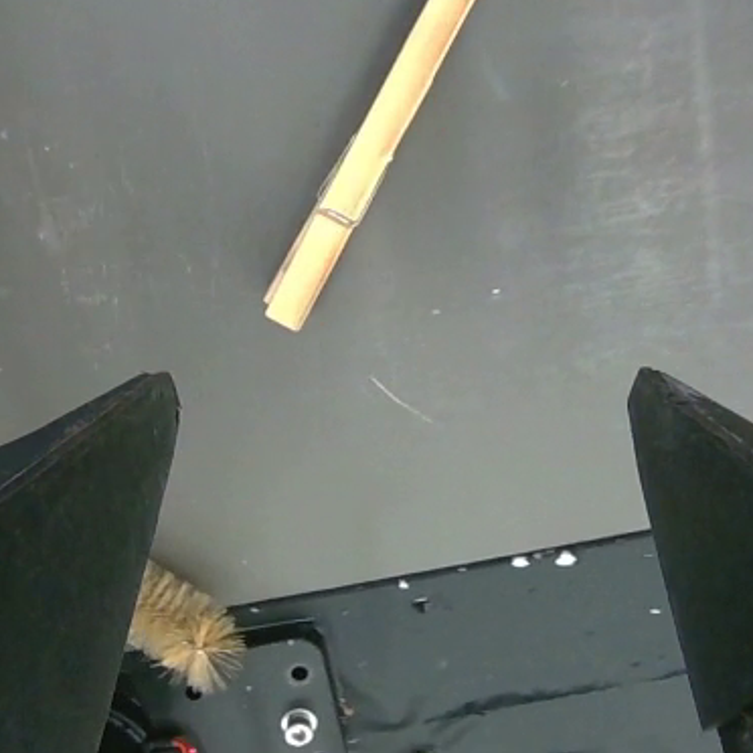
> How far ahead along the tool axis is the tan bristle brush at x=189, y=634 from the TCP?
0.7 centimeters
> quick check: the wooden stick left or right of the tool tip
left
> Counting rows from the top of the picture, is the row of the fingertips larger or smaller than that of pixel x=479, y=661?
smaller
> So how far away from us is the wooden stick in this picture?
24.2 centimeters
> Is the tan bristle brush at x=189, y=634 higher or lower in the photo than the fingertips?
lower
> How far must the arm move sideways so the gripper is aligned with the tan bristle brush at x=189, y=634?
7.6 centimeters left
